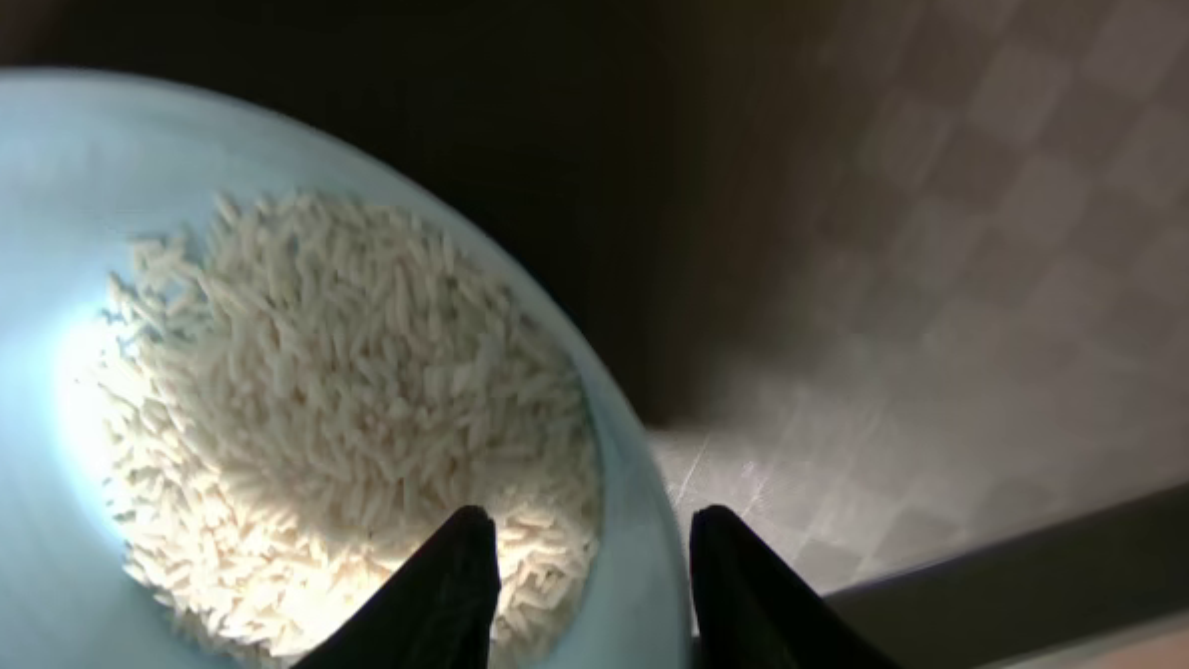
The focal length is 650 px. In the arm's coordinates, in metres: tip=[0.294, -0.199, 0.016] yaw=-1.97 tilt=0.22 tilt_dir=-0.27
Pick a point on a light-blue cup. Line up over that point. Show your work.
Light-blue cup: pixel (90, 156)
Going straight down, the gripper lands at: (582, 496)
Error right in the image ≈ -0.066 m
Error up in the image ≈ 0.054 m
Image right, in the arm's axes = (cos(yaw), sin(yaw)) = (cos(-1.97), sin(-1.97)) = (-0.389, -0.921)
Image up, in the arm's axes = (-sin(yaw), cos(yaw)) = (0.921, -0.389)
Move = error right × image right + error up × image up = -0.066 × (-0.389, -0.921) + 0.054 × (0.921, -0.389) = (0.075, 0.040) m
New position = tip + move = (0.294, -0.199) + (0.075, 0.040) = (0.369, -0.159) m
Distance to move = √(0.075² + 0.040²) = 0.085 m
Lined up before moving (within 0.02 m)? 0.085 ≥ 0.02, so no
